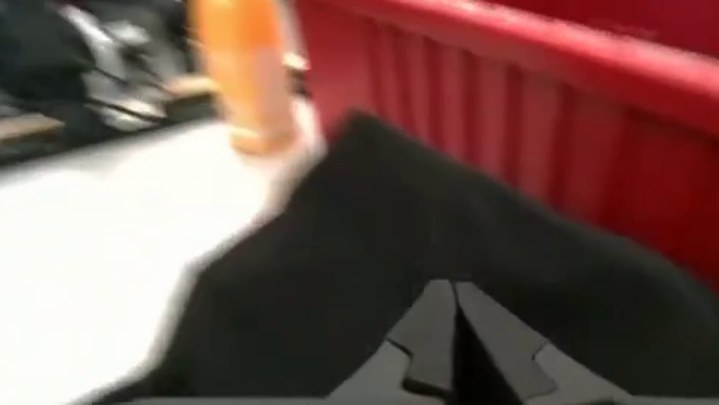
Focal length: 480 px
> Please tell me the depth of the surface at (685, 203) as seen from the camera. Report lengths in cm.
17
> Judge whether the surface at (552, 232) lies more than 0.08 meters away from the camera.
yep
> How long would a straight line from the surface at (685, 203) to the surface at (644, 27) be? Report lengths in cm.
44
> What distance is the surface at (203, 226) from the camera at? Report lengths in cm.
49
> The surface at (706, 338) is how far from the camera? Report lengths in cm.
14
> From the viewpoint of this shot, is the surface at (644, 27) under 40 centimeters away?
nope
